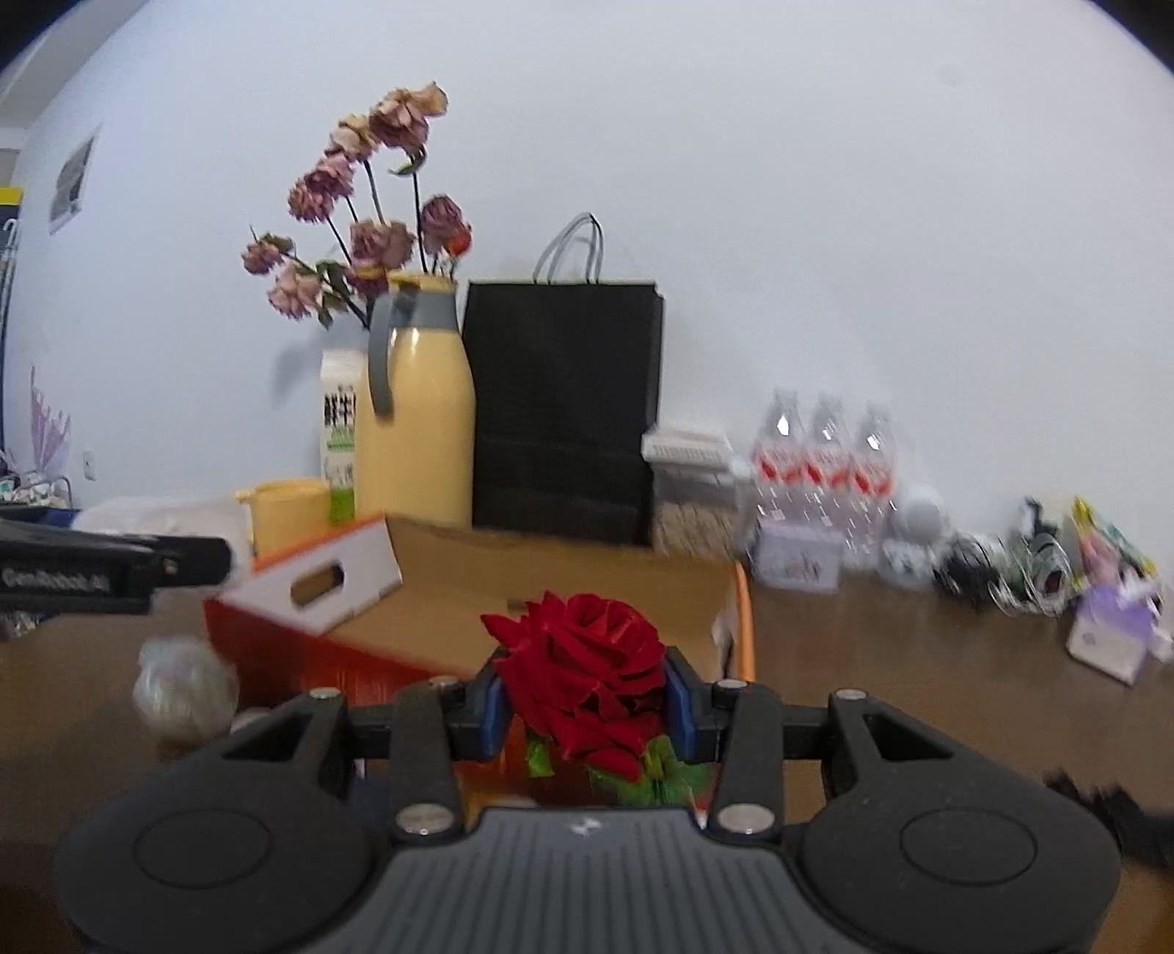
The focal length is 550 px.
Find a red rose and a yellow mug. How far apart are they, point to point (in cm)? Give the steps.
Red rose: pixel (580, 674), depth: about 11.8 cm
Yellow mug: pixel (291, 511), depth: about 51.3 cm
Offset across the image: about 31.3 cm
Depth offset = 51.3 - 11.8 = 39.5 cm
Straight-line distance = sqrt(offset across the image^2 + depth offset^2) = sqrt(31.3^2 + 39.5^2) = 50.4 cm
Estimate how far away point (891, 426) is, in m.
0.622
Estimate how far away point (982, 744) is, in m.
0.293
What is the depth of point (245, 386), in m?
0.888
